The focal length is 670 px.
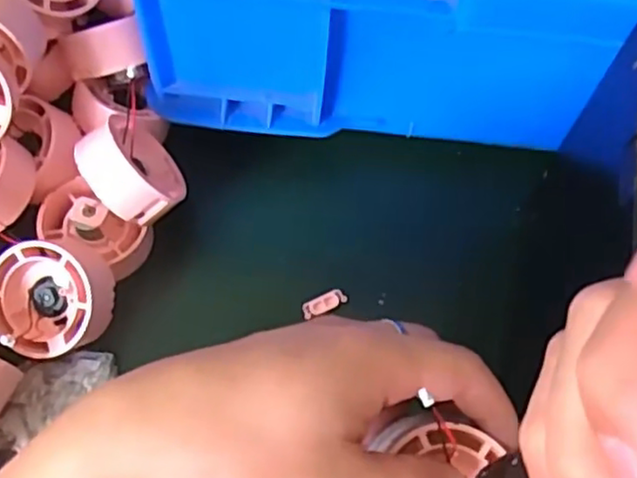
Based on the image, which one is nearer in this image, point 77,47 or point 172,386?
point 172,386

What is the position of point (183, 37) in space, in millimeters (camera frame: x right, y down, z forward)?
(-68, -101, 336)

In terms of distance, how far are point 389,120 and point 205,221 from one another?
0.118 m

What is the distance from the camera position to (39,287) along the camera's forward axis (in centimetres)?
32.3

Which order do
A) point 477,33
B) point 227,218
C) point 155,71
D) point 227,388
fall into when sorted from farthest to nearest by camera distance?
point 227,218 > point 155,71 > point 477,33 > point 227,388

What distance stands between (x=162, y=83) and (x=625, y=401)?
0.302 m

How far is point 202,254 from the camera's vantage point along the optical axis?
38.1cm

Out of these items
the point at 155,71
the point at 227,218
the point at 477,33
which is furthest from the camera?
the point at 227,218

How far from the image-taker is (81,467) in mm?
196

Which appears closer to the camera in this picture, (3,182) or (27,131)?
(3,182)

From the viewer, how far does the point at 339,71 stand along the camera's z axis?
346mm

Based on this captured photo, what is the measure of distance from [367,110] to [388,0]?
7.9cm

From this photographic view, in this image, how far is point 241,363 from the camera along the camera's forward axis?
0.684ft

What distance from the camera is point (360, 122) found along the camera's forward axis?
37.1 cm

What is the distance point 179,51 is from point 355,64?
0.090 metres

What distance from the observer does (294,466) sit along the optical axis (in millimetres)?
197

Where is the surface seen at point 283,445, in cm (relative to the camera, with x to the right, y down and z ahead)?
(-1.0, 6.0, 19.5)

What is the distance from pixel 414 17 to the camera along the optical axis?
307 millimetres

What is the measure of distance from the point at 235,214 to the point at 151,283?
61mm

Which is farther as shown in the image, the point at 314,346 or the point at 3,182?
the point at 3,182

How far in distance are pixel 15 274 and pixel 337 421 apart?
196mm

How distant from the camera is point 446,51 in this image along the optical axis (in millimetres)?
324

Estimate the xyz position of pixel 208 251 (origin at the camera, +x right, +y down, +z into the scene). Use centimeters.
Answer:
(-6.2, 0.7, 38.2)
